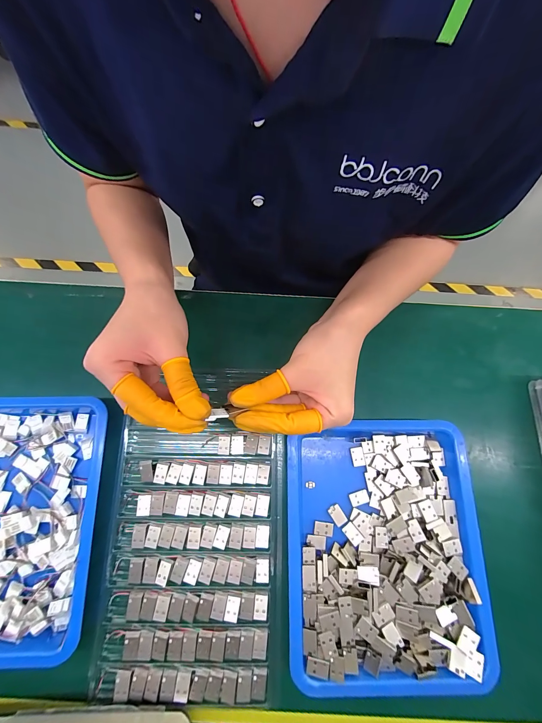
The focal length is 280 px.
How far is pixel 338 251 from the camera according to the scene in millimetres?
290

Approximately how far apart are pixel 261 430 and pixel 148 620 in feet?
0.692

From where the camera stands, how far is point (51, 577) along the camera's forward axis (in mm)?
254

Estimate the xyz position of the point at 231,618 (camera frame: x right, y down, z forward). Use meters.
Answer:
(-0.035, 0.229, 0.252)

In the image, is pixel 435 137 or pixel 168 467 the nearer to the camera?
pixel 435 137

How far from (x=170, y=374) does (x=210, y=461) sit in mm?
128

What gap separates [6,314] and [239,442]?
0.310m

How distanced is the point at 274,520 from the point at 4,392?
1.116ft

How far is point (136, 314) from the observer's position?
202mm

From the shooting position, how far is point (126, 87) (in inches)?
7.79

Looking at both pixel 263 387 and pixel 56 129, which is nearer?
pixel 263 387

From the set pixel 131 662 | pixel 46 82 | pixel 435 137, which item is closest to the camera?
pixel 435 137

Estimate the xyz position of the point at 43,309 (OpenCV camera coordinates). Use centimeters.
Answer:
(-26.6, -6.1, 33.2)

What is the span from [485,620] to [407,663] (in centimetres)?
7.7

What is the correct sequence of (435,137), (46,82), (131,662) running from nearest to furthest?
(435,137) < (46,82) < (131,662)

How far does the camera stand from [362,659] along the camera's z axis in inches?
9.33

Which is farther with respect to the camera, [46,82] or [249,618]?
[249,618]

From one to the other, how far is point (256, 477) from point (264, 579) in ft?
0.288

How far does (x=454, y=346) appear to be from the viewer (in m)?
0.329

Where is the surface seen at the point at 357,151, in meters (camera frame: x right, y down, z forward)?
(0.058, -0.140, 0.189)

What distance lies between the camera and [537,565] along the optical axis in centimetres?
28.7

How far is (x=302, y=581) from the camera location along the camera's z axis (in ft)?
0.818

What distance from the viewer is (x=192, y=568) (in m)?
0.261
